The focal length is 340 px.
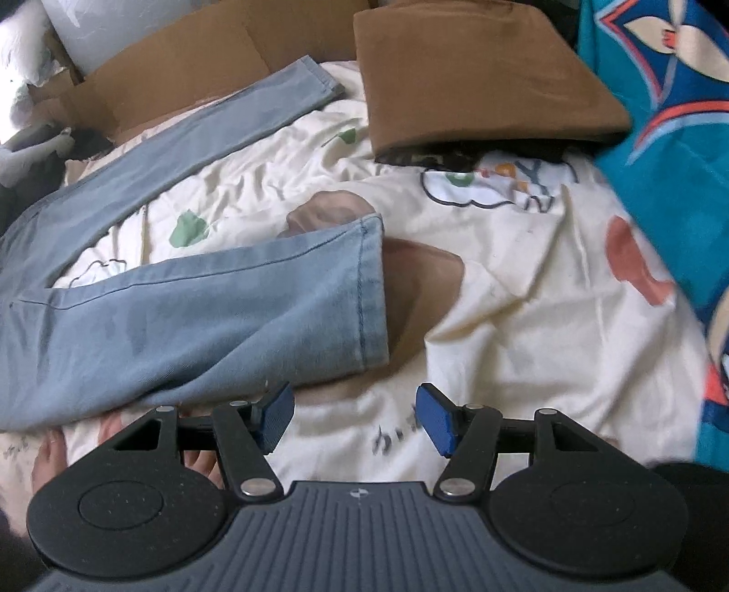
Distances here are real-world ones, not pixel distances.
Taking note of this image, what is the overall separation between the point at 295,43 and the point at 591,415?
0.709 meters

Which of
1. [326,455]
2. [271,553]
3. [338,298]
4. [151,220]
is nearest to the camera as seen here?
[271,553]

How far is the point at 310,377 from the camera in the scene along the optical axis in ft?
0.793

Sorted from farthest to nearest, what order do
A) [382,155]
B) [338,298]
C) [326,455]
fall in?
[382,155], [338,298], [326,455]

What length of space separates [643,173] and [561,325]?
0.153 m

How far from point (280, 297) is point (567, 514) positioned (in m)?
0.254

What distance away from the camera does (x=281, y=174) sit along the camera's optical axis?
14.27 inches

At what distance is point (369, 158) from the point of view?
34.1cm

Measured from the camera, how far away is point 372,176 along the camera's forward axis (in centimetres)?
31.8

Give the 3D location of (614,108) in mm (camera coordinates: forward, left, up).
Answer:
(228, -253, 202)

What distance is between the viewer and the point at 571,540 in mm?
38

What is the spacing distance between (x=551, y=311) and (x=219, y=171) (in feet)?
1.376

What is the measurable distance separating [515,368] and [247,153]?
41.1 cm

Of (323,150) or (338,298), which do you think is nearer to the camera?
(338,298)

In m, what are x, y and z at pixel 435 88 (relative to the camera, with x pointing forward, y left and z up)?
(0.289, -0.072, 0.224)

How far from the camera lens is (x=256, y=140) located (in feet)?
1.394

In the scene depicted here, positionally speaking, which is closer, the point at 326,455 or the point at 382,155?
the point at 326,455

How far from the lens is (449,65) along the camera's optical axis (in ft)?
0.940

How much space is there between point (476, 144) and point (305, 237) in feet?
0.647

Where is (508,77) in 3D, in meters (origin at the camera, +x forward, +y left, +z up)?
(0.271, -0.150, 0.240)

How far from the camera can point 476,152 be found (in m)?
0.306

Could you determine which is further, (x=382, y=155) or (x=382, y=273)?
(x=382, y=155)

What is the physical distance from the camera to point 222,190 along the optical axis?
1.233 ft
